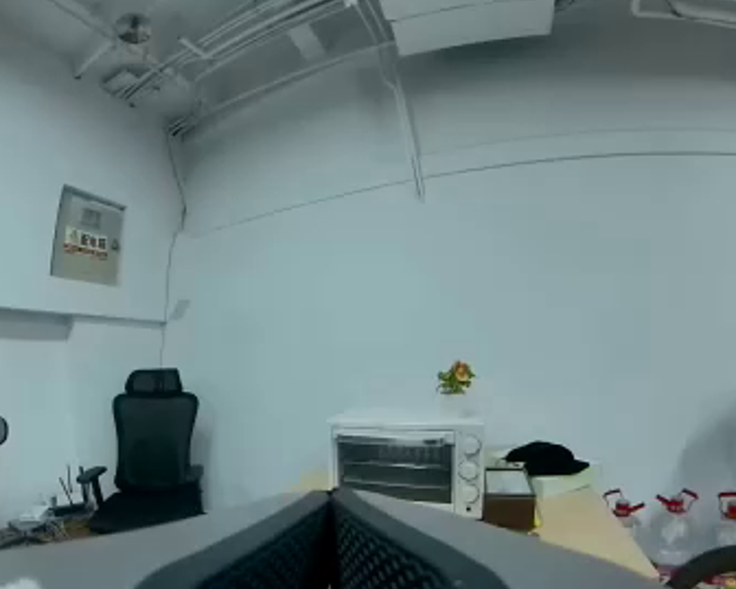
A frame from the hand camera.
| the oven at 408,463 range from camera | 0.8m |
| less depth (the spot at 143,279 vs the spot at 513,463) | the spot at 513,463 |
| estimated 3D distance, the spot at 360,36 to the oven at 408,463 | 2.5m |
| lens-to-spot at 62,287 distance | 1.4m |
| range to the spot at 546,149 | 1.6m |
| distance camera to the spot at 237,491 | 1.8m |
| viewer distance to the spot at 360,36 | 2.0m |
